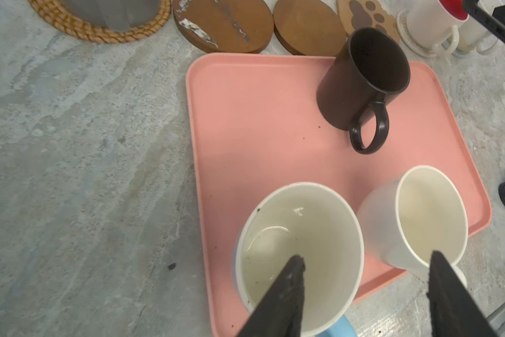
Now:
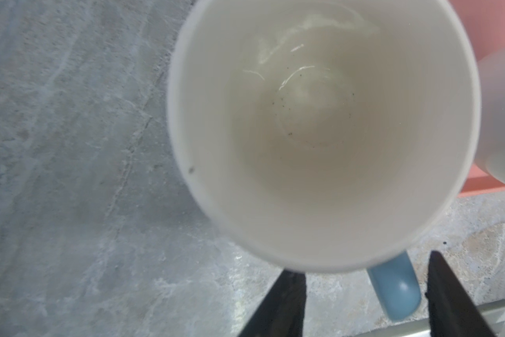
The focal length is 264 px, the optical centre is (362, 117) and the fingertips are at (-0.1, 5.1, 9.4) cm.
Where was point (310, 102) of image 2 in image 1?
[269, 251]
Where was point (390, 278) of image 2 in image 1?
[338, 331]
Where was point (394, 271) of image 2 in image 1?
[340, 327]
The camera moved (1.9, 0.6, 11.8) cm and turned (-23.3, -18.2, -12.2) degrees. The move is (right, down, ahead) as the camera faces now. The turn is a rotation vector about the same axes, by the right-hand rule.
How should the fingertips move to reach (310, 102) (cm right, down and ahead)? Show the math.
Match in image 1: (269, 251)
Lens distortion: small
Without the rotation = (269, 251) rotated by (23.3, 18.2, 12.2) degrees = (350, 119)
Disparity in x = 350 - 310 = 40 px
Pixels from centre = 350 - 362 = -12 px
Depth = (focal length × move right - pixels from centre × move ahead) / disparity = (264 × 1.9 - (-12) × 11.8) / 40 = (501.6 - (-141.6)) / 40 = 643.2 / 40 = 16.1 cm
Right of the camera = (x - centre x) × depth / focal length = (310 - 362) × 16.1 / 264 = -3.2 cm
Down from the camera = (y - centre y) × depth / focal length = (102 - 117) × 16.1 / 264 = -0.9 cm
From the fingertips = (right, down, depth) - fingertips = (-3.2, -0.9, 16.1) - (-0.1, 5.1, 9.4) = (-3.1, -6.0, 6.7) cm
Between the fingers? no
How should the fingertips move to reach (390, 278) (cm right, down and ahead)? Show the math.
Match in image 1: (338, 331)
Lens distortion: small, but non-square pixels can throw off triangulation
Depth by eye ≈ 8.9 cm
Right of the camera ≈ 0.9 cm
Down from the camera ≈ 5.1 cm
From the fingertips = (right, down, depth) - fingertips = (0.9, 5.1, 8.9) - (-0.1, 5.1, 9.4) = (1.0, 0.0, -0.5) cm
Between the fingers? yes
